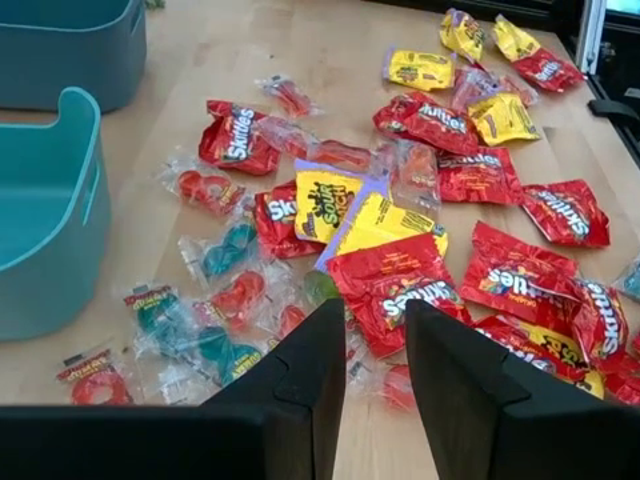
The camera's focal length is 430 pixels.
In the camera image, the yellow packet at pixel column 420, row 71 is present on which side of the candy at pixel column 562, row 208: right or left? left
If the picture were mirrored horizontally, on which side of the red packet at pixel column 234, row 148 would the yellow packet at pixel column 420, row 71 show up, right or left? left
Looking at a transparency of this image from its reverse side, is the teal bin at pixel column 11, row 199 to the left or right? right
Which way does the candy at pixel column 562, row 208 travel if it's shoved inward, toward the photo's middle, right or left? left
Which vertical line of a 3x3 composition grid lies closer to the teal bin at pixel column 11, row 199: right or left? left
